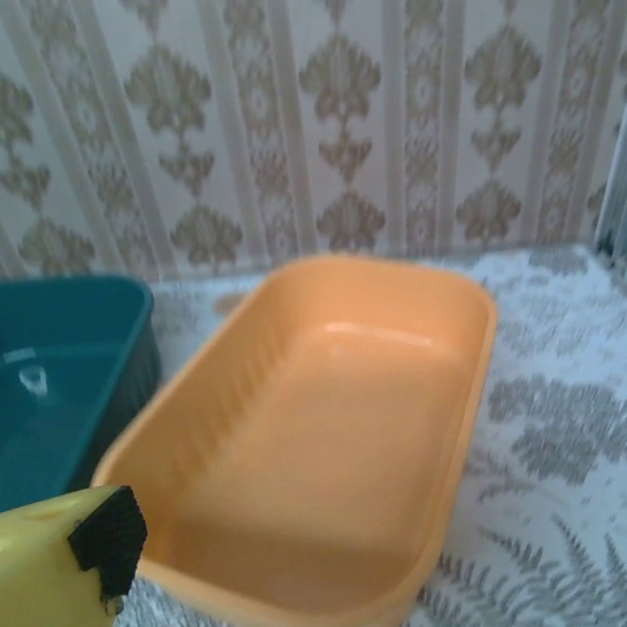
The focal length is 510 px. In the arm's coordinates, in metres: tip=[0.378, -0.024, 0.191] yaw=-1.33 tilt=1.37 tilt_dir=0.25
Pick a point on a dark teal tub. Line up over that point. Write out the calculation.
Dark teal tub: pixel (42, 392)
Going straight down, the gripper lands: below the image
Gap right in the image ≈ -0.253 m
Gap up in the image ≈ 0.207 m
Image right, in the arm's axes = (cos(yaw), sin(yaw)) = (cos(-1.33), sin(-1.33)) = (0.238, -0.971)
Image up, in the arm's axes = (-sin(yaw), cos(yaw)) = (0.971, 0.238)
Move = gap right × image right + gap up × image up = -0.253 × (0.238, -0.971) + 0.207 × (0.971, 0.238) = (0.141, 0.295) m
New position = tip + move = (0.378, -0.024) + (0.141, 0.295) = (0.519, 0.271) m
Length of the move = √(0.141² + 0.295²) = 0.327 m
Already lined up (within 0.02 m)? 0.327 ≥ 0.02, so no
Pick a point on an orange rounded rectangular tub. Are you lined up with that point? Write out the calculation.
Orange rounded rectangular tub: pixel (316, 431)
Going straight down, the gripper lands: below the image
Gap right in the image ≈ -0.051 m
Gap up in the image ≈ 0.167 m
Image right, in the arm's axes = (cos(yaw), sin(yaw)) = (cos(-1.33), sin(-1.33)) = (0.238, -0.971)
Image up, in the arm's axes = (-sin(yaw), cos(yaw)) = (0.971, 0.238)
Move = gap right × image right + gap up × image up = -0.051 × (0.238, -0.971) + 0.167 × (0.971, 0.238) = (0.150, 0.089) m
New position = tip + move = (0.378, -0.024) + (0.150, 0.089) = (0.528, 0.065) m
Length of the move = √(0.150² + 0.089²) = 0.174 m
Lined up (within 0.02 m)? 0.174 ≥ 0.02, so no
